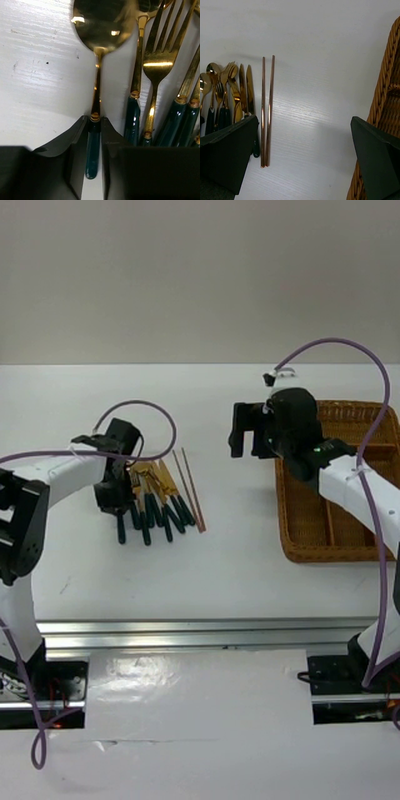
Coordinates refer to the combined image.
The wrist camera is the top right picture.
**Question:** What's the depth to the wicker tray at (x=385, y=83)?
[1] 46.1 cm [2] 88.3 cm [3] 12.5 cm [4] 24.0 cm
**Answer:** 4

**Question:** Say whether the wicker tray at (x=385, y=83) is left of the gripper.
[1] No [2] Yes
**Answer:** 1

